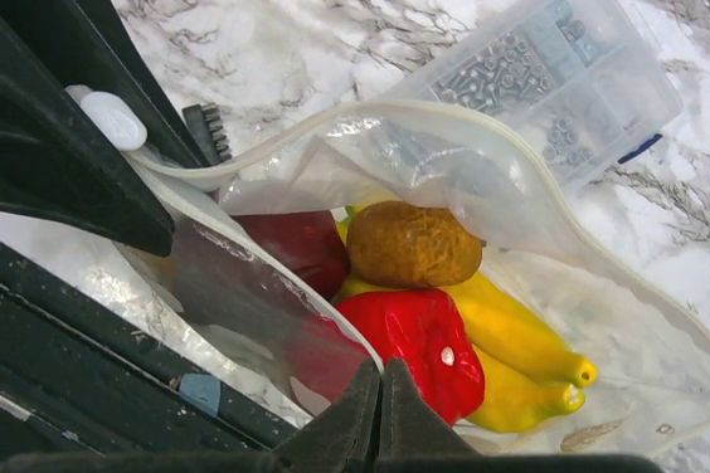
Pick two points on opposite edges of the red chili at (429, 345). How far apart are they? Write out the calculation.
Real span ~ 6.2 cm
Endpoints: (384, 292), (480, 403)
Span in the image = sqrt((480 - 384)**2 + (403 - 292)**2) = 147 px
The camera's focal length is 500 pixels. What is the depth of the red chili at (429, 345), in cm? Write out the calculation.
Depth = focal length * real span / span in the image = 500 * 6.2 / 147 = 21.1 cm
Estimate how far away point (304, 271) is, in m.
0.189
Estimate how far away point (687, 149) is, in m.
0.408
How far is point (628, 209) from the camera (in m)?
0.404
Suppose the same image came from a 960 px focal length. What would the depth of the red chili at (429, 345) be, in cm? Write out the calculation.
Depth = focal length * real span / span in the image = 960 * 6.2 / 147 = 40.5 cm
